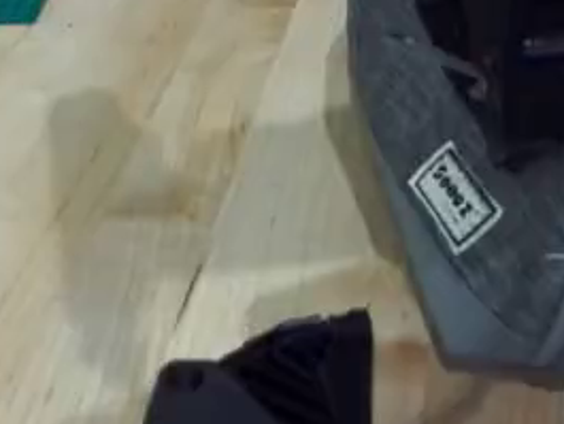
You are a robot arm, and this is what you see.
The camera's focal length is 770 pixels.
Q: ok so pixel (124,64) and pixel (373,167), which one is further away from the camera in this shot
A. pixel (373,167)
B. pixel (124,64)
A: B
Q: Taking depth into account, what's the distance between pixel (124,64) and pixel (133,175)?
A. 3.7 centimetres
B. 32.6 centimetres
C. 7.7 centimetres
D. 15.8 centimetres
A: C
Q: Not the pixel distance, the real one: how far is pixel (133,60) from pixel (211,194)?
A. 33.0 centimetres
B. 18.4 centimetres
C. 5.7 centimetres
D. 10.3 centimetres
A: D
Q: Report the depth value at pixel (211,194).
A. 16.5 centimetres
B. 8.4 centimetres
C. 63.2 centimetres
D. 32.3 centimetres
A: D
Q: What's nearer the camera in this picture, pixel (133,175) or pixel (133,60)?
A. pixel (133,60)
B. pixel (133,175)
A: B
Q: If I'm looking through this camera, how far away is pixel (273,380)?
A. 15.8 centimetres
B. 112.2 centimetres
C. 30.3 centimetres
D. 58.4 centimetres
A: A
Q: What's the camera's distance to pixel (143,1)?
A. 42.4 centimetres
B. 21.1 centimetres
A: A
